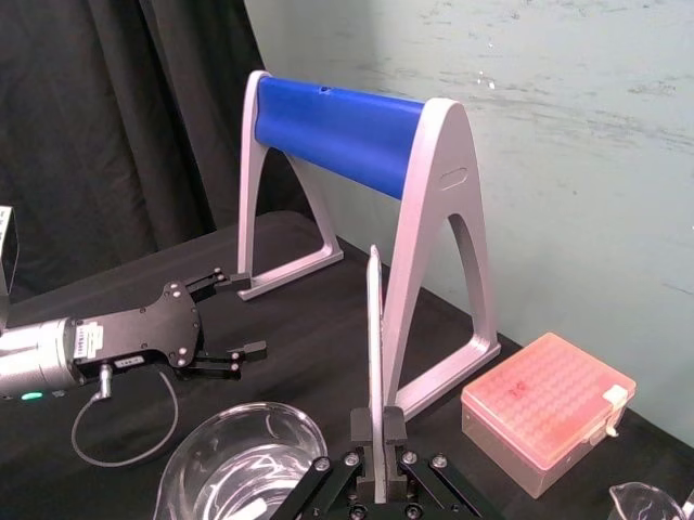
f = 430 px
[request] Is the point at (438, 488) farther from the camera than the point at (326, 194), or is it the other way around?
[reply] the point at (326, 194)
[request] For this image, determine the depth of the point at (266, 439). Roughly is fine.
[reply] about 0.29 m
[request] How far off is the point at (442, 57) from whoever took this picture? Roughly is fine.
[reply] about 0.72 m
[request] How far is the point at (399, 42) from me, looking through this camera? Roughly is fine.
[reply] about 0.79 m
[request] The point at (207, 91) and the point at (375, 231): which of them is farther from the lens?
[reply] the point at (375, 231)
